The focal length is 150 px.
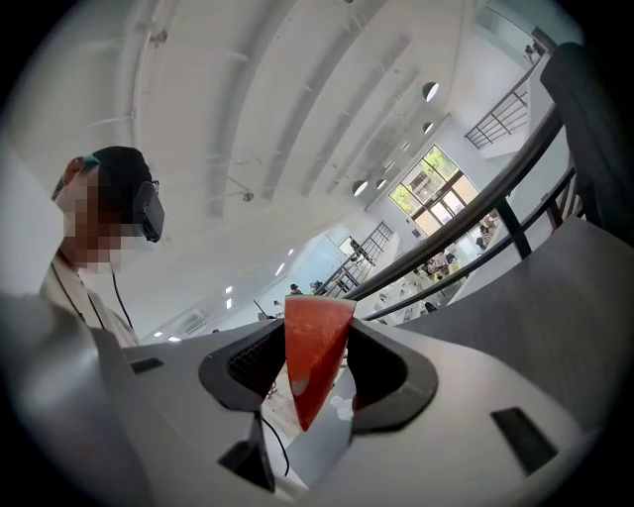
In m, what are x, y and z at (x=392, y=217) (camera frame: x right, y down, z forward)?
(3.267, -1.420, 6.074)

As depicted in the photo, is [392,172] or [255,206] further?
[392,172]

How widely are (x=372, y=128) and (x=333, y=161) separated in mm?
1496

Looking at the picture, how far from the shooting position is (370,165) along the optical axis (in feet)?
16.580

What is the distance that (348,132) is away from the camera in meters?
3.015

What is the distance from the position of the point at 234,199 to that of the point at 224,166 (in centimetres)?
73.4

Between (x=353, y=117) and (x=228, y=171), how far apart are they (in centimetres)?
282.4

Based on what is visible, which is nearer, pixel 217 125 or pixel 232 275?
pixel 217 125

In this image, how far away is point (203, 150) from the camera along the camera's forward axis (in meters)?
1.482

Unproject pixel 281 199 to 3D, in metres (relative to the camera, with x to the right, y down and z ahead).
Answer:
(-0.930, -1.311, 3.739)

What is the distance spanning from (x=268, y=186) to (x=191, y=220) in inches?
65.45

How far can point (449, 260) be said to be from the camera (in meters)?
4.045

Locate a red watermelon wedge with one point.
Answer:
(312, 356)

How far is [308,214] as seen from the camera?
4069 millimetres

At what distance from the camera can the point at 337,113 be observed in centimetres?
249.2

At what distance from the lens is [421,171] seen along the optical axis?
501.7cm

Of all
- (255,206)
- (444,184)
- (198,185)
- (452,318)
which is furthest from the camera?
(444,184)

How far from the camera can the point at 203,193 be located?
77.15 inches
